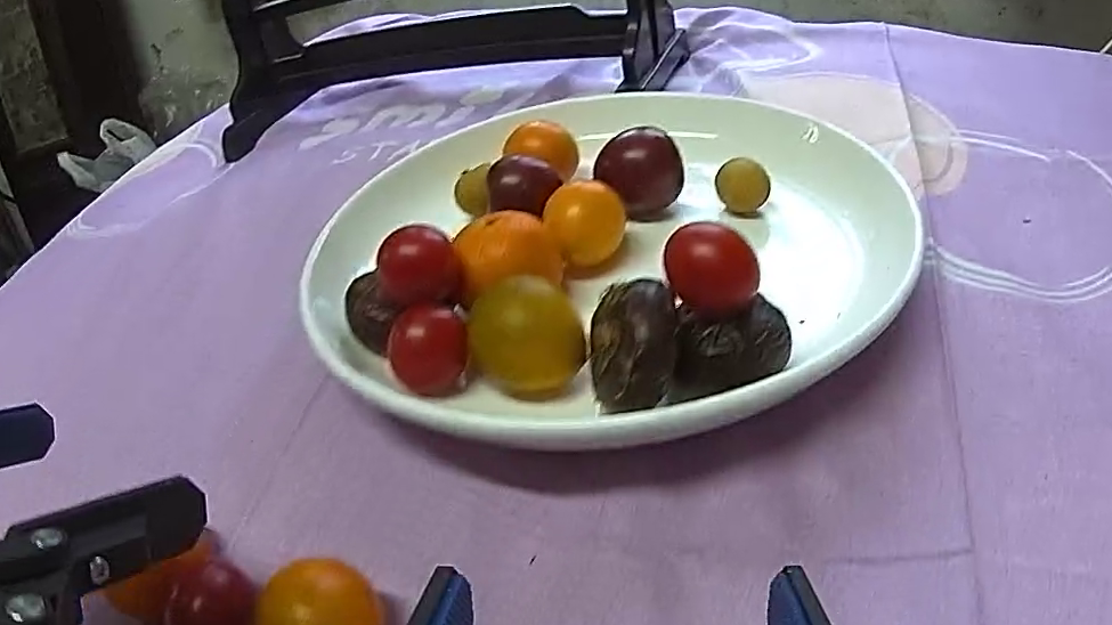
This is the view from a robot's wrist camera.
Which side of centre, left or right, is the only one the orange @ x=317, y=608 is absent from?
right
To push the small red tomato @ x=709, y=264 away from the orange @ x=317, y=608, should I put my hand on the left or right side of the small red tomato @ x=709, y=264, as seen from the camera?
left
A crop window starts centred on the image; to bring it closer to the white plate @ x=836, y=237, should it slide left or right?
right
